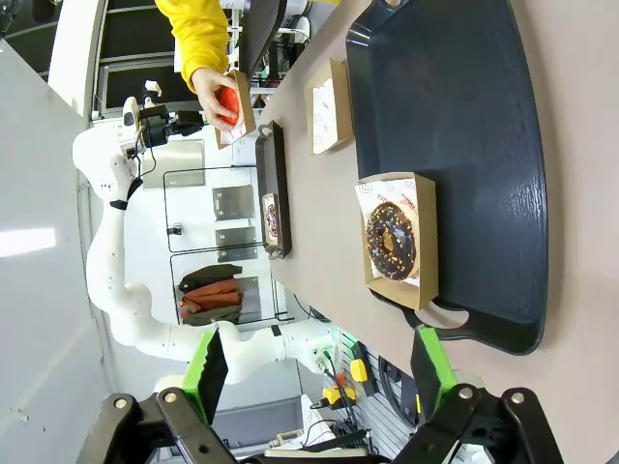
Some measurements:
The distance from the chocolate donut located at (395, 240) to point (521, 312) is 0.6 ft.
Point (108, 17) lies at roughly 12.4 ft from the camera.
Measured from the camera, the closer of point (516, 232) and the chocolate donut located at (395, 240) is point (516, 232).
